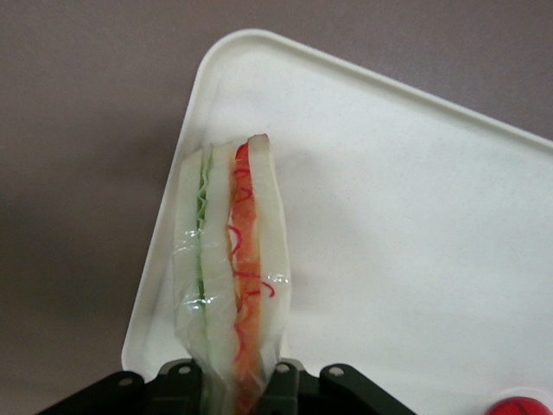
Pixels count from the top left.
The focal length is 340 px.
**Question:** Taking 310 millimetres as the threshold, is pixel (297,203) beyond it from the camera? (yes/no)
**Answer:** no

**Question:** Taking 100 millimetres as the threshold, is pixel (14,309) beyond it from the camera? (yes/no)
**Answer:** yes

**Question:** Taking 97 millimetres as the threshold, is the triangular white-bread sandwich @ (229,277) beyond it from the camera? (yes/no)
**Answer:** yes

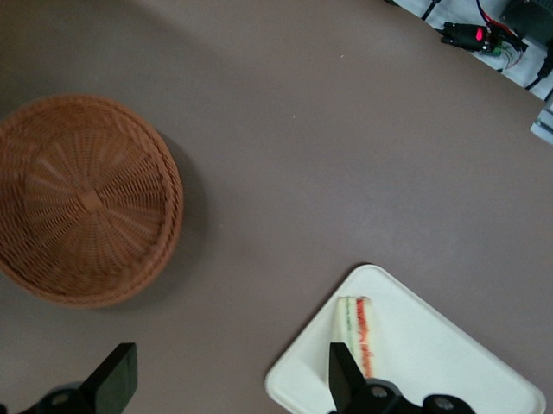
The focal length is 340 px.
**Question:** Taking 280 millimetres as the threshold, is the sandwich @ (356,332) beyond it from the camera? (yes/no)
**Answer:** yes

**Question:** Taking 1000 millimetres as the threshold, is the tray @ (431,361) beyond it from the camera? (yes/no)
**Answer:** no

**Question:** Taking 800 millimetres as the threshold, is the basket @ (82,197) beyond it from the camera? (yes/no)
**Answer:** no

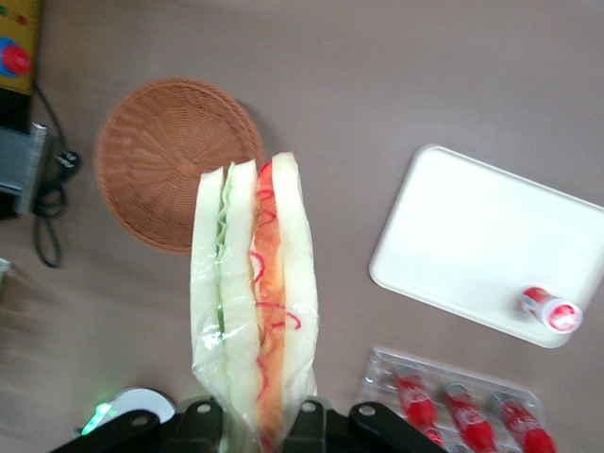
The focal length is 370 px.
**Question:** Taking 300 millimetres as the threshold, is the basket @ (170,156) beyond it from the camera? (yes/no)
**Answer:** yes

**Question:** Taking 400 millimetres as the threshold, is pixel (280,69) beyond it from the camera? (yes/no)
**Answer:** yes

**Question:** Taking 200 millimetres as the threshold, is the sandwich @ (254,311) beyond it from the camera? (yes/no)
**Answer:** no

